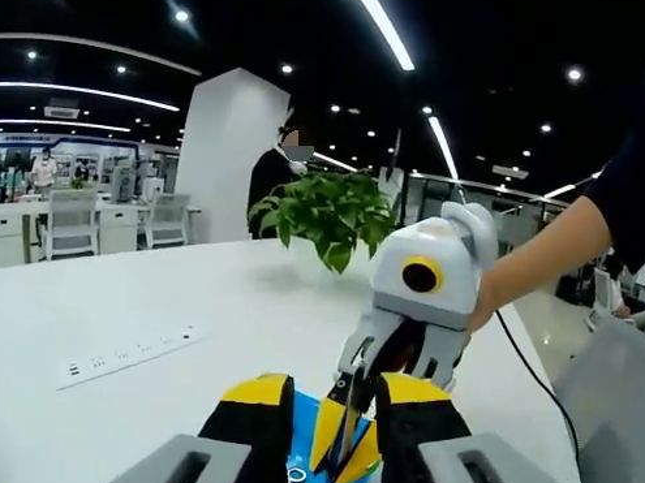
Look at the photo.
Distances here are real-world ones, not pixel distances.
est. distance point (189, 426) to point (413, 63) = 3.08 metres.
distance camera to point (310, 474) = 0.18 metres.
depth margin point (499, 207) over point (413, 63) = 2.66 metres.
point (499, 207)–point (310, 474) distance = 6.13 metres.
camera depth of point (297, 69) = 3.35 metres.
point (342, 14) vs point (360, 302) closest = Point (360, 302).
